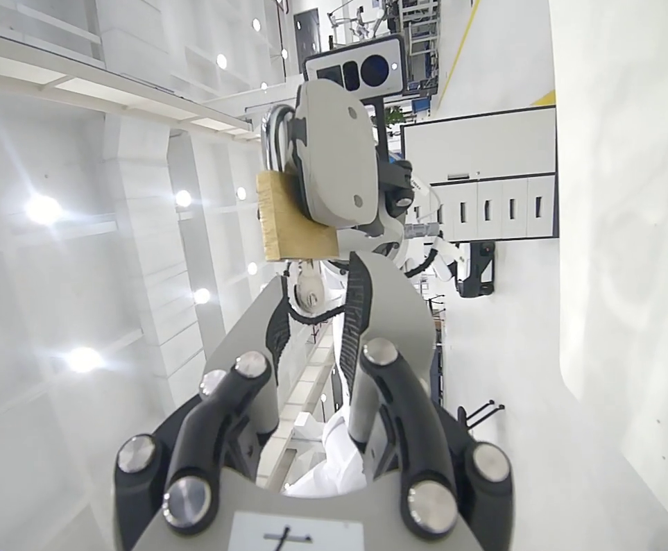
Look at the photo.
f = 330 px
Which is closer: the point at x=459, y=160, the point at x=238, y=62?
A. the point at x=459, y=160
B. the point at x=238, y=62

A

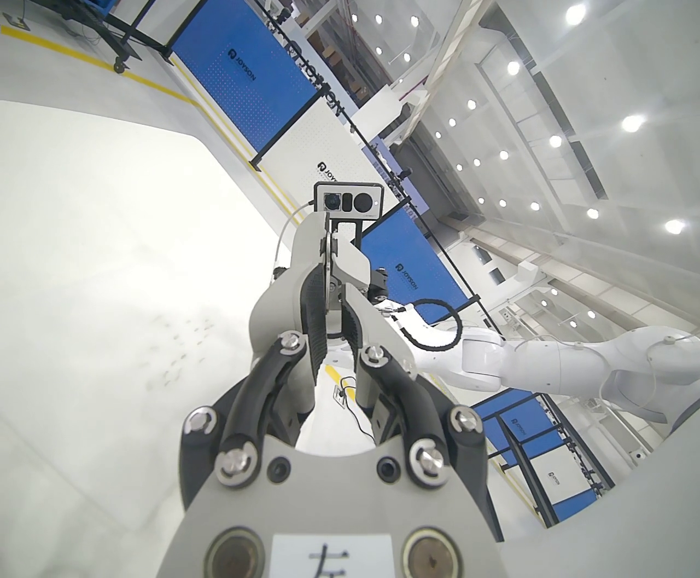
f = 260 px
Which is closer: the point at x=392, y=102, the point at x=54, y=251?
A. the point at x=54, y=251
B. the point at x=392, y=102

A

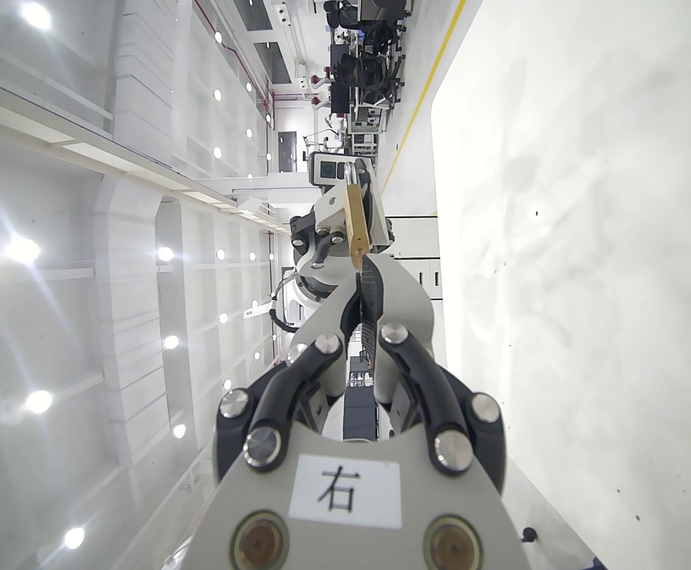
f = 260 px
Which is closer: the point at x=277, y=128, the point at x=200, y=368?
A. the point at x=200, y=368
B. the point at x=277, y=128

A

